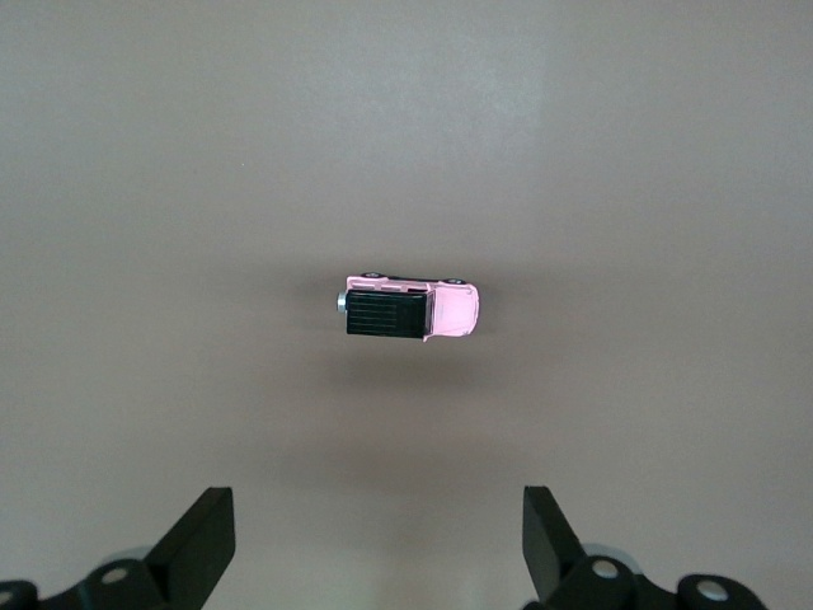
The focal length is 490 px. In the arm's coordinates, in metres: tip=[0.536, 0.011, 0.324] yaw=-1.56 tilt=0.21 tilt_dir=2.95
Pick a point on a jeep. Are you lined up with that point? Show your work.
Jeep: pixel (409, 306)
Spot straight below the gripper: (411, 293)
Gap right in the image ≈ -0.001 m
Gap up in the image ≈ -0.010 m
Image right, in the arm's axes = (cos(yaw), sin(yaw)) = (cos(-1.56), sin(-1.56)) = (0.011, -1.000)
Image up, in the arm's axes = (-sin(yaw), cos(yaw)) = (1.000, 0.011)
Move = gap right × image right + gap up × image up = -0.001 × (0.011, -1.000) + (-0.010) × (1.000, 0.011) = (-0.010, 0.001) m
Goal = tip + move = (0.536, 0.011) + (-0.010, 0.001) = (0.526, 0.012) m
Distance to move = √((-0.010)² + 0.001²) = 0.010 m
Lined up (within 0.02 m)? 0.010 < 0.02, so yes
